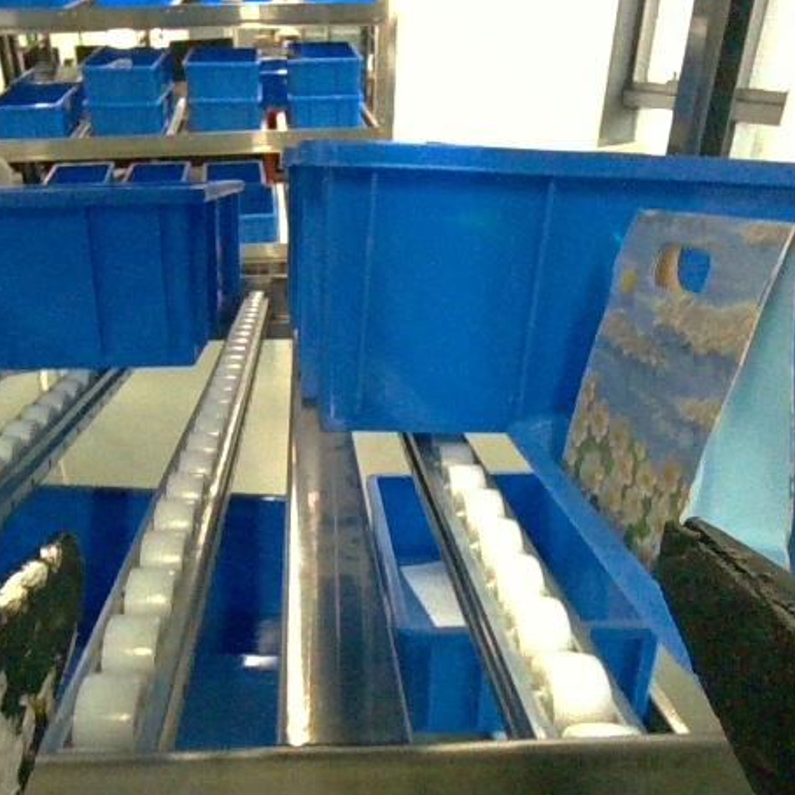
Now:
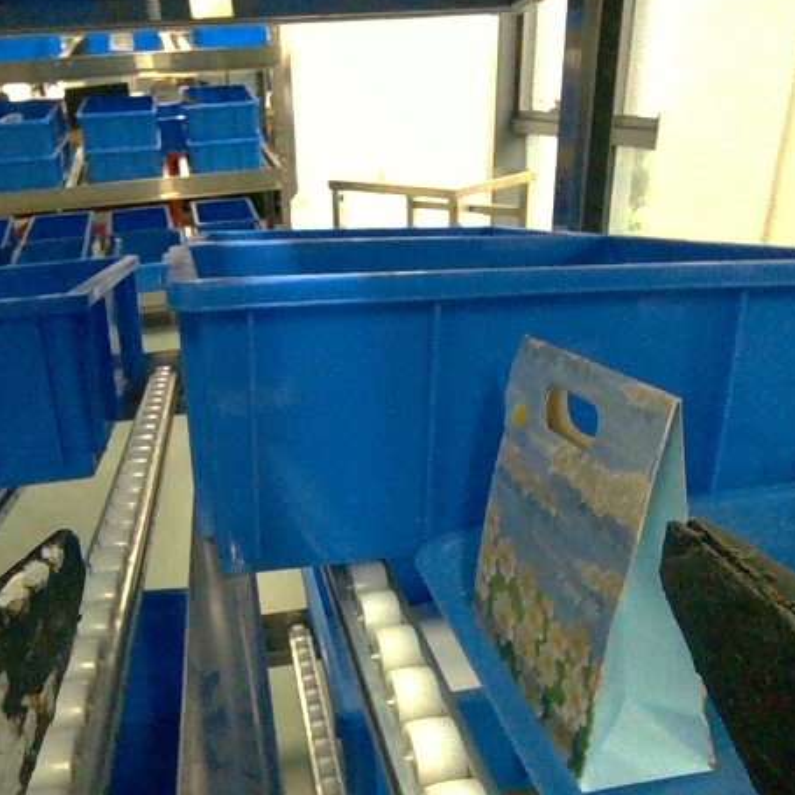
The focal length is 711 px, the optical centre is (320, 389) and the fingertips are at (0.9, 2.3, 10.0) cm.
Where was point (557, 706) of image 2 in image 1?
[640, 539]
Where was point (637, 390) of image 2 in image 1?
[755, 227]
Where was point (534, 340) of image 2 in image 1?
[649, 211]
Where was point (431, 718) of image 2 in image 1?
[516, 553]
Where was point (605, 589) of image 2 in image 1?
[701, 416]
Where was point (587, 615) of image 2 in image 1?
[681, 445]
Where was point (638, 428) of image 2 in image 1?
[752, 261]
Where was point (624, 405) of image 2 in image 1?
[739, 244]
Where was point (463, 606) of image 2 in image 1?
[553, 469]
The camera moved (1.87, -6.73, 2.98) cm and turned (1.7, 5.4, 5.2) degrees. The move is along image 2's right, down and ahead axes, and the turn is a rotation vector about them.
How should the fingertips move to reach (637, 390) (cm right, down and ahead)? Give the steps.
In image 1: (755, 227)
Lens distortion: small
With the camera's turn undone = (755, 227) rotated by (-1.7, -5.4, -5.2) degrees = (651, 223)
Disparity in y = 223 − 390 = -167 px
Pixels from centre = 223 − 389 = -166 px
Depth = (focal length × move down − pixels from centre × move ahead) ÷ disparity = (711 × (-6.73) − (-166) × 2.98) ÷ (-167) = (-4785.03 − (-494.68)) ÷ (-167) = -4290.35 ÷ (-167) = 25.7 cm
Right of the camera = (x − centre x) × depth ÷ focal length = (637 − 320) × 25.7 ÷ 711 = 11.5 cm
Down from the camera = (y − centre y) × depth ÷ focal length = (390 − 389) × 25.7 ÷ 711 = 0.0 cm
From the fingertips = (right, down, depth) − fingertips = (11.5, 0.0, 25.7) − (0.9, 2.3, 10.0) = (10.6, -2.3, 15.7) cm
Between the fingers? no
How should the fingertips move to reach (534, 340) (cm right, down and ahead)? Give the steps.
In image 1: (649, 211)
Lens distortion: small
With the camera's turn undone = (649, 211) rotated by (-1.7, -5.4, -5.2) degrees = (553, 215)
Disparity in y = 215 − 340 = -125 px
Pixels from centre = 215 − 389 = -174 px
Depth = (focal length × move down − pixels from centre × move ahead) ÷ disparity = (711 × (-6.73) − (-174) × 2.98) ÷ (-125) = (-4785.03 − (-518.52)) ÷ (-125) = -4266.51 ÷ (-125) = 34.1 cm
Right of the camera = (x − centre x) × depth ÷ focal length = (534 − 320) × 34.1 ÷ 711 = 10.3 cm
Down from the camera = (y − centre y) × depth ÷ focal length = (340 − 389) × 34.1 ÷ 711 = -2.4 cm
From the fingertips = (right, down, depth) − fingertips = (10.3, -2.4, 34.1) − (0.9, 2.3, 10.0) = (9.4, -4.7, 24.1) cm
Between the fingers? no
